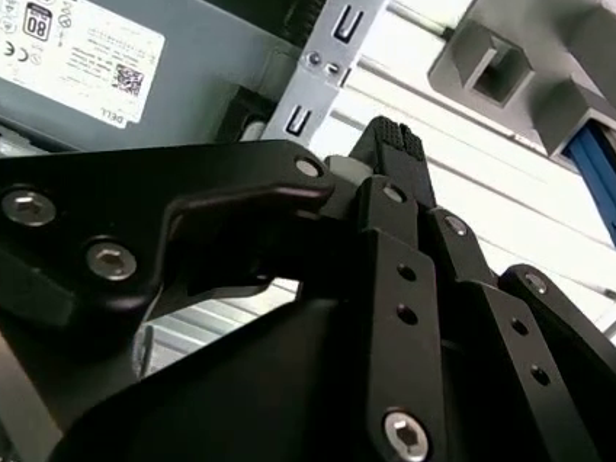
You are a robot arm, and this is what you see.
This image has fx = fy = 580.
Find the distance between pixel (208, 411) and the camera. about 6.7cm
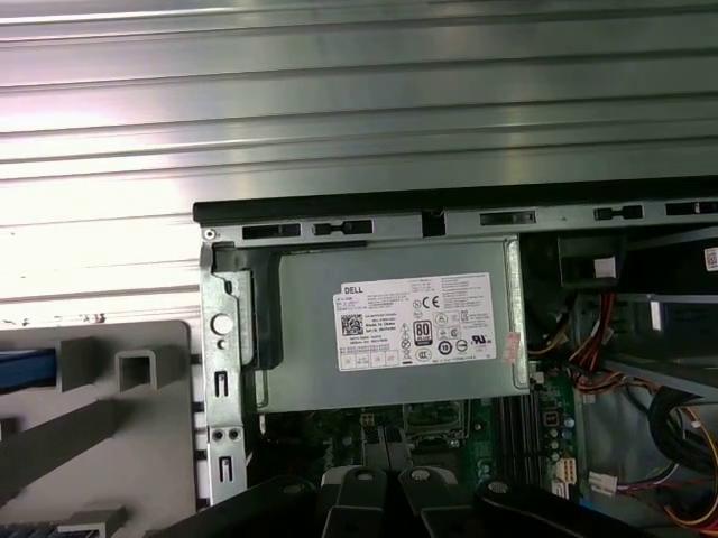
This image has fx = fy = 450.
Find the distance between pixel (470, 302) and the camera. about 21.8cm
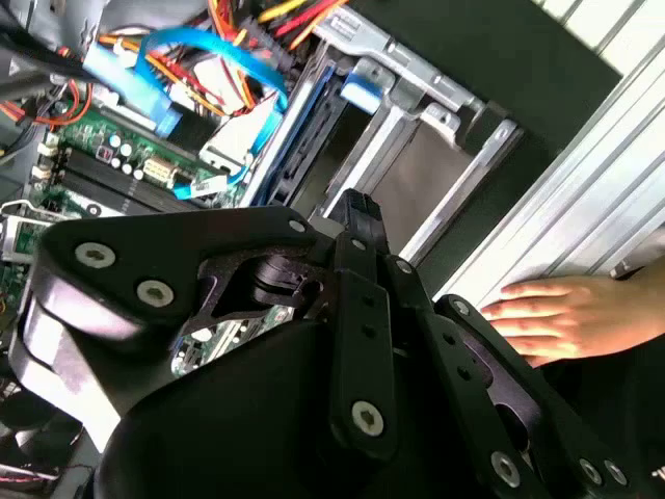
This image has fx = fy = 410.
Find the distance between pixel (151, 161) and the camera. about 32.7cm
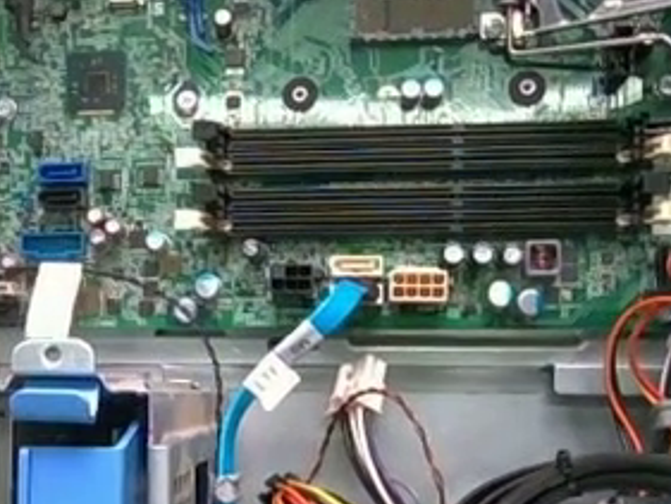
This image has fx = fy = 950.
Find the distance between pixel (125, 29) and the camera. about 34.3cm
